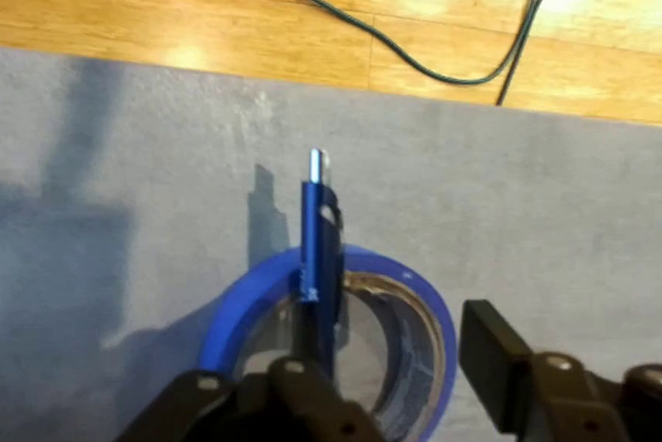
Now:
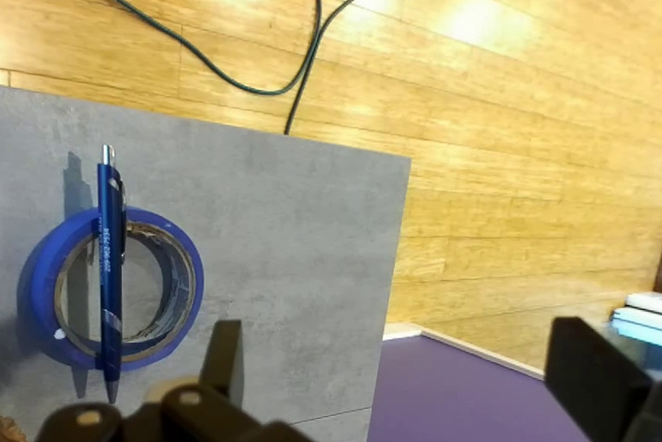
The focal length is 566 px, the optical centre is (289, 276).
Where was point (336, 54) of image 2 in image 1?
[555, 28]
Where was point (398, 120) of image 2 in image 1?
[634, 102]
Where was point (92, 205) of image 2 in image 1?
[289, 246]
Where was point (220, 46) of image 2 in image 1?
[415, 34]
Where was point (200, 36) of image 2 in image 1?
[393, 25]
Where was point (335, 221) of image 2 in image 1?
[654, 252]
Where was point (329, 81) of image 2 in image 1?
[546, 61]
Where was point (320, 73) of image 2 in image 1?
[535, 52]
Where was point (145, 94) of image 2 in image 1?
hidden
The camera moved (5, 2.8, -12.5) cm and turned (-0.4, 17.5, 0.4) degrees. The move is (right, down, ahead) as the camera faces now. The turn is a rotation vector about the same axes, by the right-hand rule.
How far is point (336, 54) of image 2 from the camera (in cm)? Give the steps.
Match in image 1: (555, 28)
Lens distortion: small
With the camera's turn undone = (555, 28) rotated by (0.4, -17.5, -0.4) degrees = (364, 44)
Parallax in x = 364 − 336 = 28 px
Pixels from centre = 364 − 289 = 75 px
Depth = (focal length × move right − pixels from centre × move ahead) ÷ parallax = (566 × 5 − 75 × (-12.5)) ÷ 28 = (2830 − (-937.5)) ÷ 28 = 3767.5 ÷ 28 = 134.6 cm
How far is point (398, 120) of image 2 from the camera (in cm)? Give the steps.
Match in image 1: (634, 102)
Lens distortion: small
With the camera's turn undone = (634, 102) rotated by (0.4, -17.5, -0.4) degrees = (428, 117)
Parallax in x = 428 − 398 = 30 px
Pixels from centre = 428 − 289 = 139 px
Depth = (focal length × move right − pixels from centre × move ahead) ÷ parallax = (566 × 5 − 139 × (-12.5)) ÷ 30 = (2830 − (-1737.5)) ÷ 30 = 4567.5 ÷ 30 = 152.2 cm
